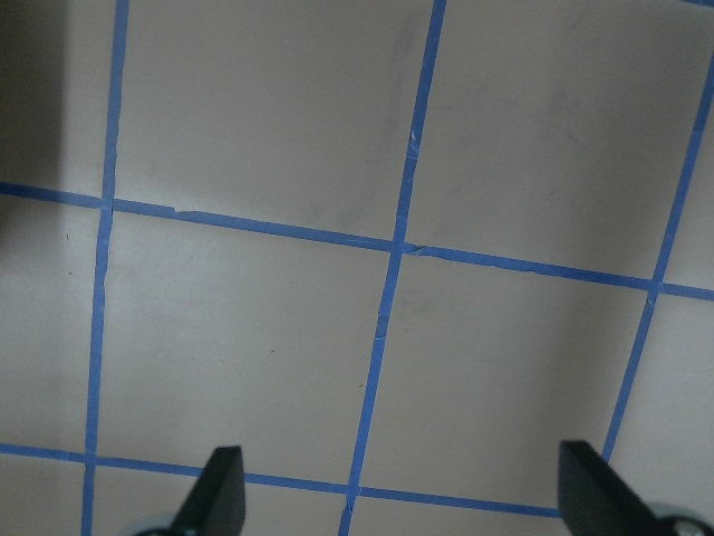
| the spot at (x=480, y=436) depth value | 49.7 cm |
| the spot at (x=29, y=322) distance to camera | 45.1 cm |
| straight-line distance the spot at (x=222, y=221) to the spot at (x=636, y=21) | 38.1 cm |
| the spot at (x=425, y=309) / the spot at (x=480, y=436) distance | 13.9 cm |
| camera range to the spot at (x=425, y=309) | 46.8 cm |
| direct distance the spot at (x=29, y=322)–the spot at (x=129, y=414) | 11.9 cm |
| the spot at (x=636, y=21) distance from lens | 42.5 cm |
